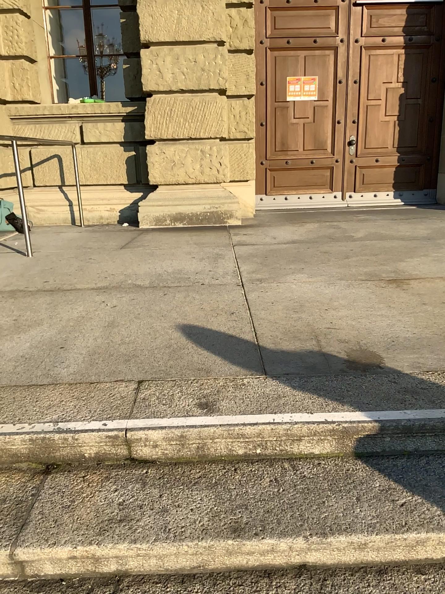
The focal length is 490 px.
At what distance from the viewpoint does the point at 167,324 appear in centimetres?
248

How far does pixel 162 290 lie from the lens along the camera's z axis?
3090 millimetres

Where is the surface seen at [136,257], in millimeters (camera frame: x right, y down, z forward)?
(-692, -268, 4020)

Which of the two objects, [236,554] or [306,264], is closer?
[236,554]

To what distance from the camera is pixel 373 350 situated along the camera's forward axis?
209 cm

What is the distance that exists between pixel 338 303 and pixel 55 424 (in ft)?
5.52

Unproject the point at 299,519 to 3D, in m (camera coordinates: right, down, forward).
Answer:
(0.21, 0.62, 1.33)

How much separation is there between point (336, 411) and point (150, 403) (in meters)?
0.62

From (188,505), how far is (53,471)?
0.48 metres

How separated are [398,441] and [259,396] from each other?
47cm

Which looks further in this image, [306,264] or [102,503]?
[306,264]

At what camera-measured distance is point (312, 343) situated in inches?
86.5

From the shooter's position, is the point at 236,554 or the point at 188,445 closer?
the point at 236,554

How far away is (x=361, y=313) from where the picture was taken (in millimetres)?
2559

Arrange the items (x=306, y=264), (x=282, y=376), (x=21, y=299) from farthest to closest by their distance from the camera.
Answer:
(x=306, y=264), (x=21, y=299), (x=282, y=376)

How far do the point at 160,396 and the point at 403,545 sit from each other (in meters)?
0.87

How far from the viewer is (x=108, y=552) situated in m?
1.26

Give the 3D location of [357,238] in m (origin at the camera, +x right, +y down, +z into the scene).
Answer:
(1.22, -0.46, 4.43)

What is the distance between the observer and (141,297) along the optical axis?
2959 millimetres

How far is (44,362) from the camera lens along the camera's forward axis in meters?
2.06

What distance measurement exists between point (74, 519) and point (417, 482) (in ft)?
3.26

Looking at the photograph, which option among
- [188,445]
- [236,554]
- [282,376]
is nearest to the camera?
[236,554]

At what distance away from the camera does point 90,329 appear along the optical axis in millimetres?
2443
